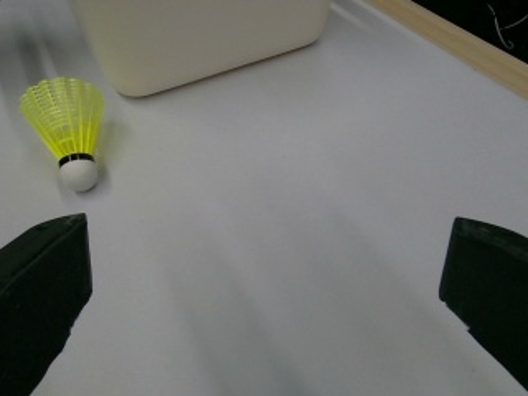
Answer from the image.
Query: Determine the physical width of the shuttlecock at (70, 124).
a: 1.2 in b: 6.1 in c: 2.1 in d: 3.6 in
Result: c
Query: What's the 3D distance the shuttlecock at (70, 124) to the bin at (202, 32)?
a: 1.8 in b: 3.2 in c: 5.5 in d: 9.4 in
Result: c
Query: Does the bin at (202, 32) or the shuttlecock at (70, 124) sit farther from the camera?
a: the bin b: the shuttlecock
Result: a
